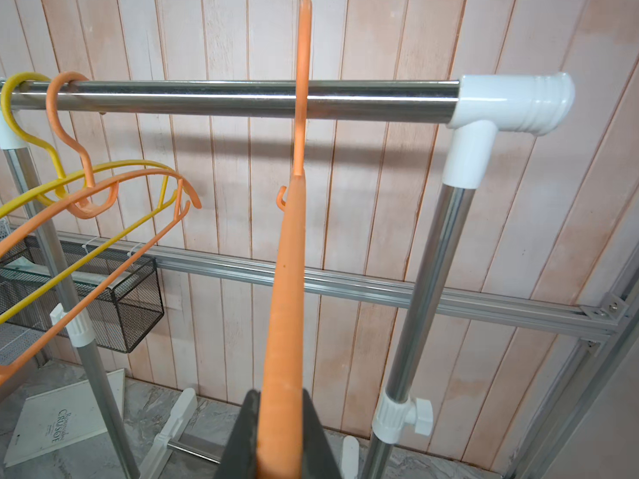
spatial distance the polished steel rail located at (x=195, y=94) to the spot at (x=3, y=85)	7 inches
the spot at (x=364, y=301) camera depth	22 inches
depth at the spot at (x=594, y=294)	18 inches
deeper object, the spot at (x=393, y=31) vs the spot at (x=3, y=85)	The spot at (x=393, y=31)
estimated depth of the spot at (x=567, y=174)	17 inches
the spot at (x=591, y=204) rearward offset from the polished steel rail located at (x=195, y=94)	9 inches
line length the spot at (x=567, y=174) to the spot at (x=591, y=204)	2 inches
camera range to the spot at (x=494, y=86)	7 inches
